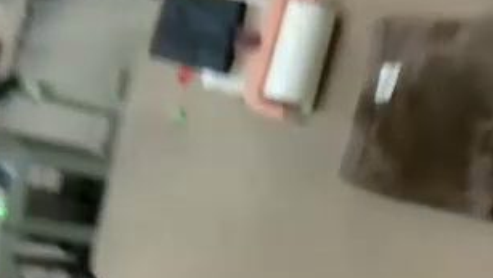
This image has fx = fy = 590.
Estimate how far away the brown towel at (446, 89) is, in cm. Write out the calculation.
Actual size ≈ 15.4 cm
Edge pixels: (418, 202), (464, 21)
Size in the image = √((464 - 418)² + (202 - 21)²) = 187 px
Depth = focal length · actual size / size in the image = 590 · 15.4 / 187 = 48.6 cm
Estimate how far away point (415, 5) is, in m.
0.517
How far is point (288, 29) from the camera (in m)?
0.564
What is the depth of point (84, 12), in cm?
417.7
